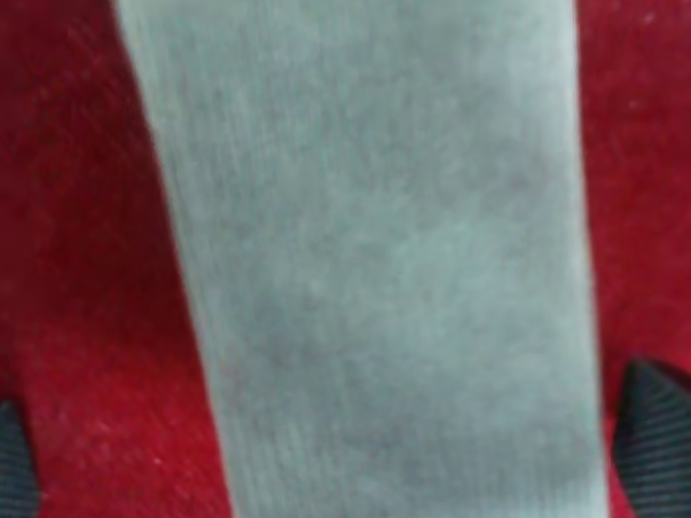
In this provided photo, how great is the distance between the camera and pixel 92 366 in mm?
123

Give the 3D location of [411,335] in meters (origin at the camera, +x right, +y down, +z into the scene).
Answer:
(0.010, 0.011, 0.103)

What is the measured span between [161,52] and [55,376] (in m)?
0.061

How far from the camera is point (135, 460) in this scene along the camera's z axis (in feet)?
0.420

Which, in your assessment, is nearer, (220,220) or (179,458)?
(220,220)

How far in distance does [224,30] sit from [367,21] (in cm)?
1.9

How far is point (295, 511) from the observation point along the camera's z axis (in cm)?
10.7

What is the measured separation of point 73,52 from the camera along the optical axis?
0.368ft

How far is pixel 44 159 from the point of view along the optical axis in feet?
0.377

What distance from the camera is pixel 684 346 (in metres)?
0.137

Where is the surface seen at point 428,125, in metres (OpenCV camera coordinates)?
(0.012, -0.019, 0.099)

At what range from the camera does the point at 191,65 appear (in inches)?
3.68

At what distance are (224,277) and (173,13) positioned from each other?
35 millimetres

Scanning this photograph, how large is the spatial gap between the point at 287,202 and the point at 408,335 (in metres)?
0.026

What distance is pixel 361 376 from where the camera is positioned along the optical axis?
10.4 centimetres

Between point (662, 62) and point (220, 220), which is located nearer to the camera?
point (220, 220)

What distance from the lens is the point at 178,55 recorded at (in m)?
0.093

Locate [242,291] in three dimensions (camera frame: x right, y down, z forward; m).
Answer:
(-0.015, 0.005, 0.100)

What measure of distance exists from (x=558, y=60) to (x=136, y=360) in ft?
0.277

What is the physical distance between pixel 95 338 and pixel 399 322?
5.4cm
